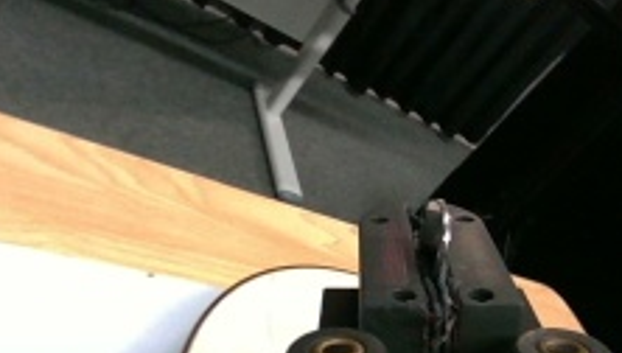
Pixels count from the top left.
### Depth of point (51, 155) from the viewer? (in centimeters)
Point (51, 155) sits about 29 cm away.

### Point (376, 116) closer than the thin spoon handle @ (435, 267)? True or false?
False

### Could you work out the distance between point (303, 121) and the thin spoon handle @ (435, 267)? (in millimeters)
Best guess: 1903 mm.

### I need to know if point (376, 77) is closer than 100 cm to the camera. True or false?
False

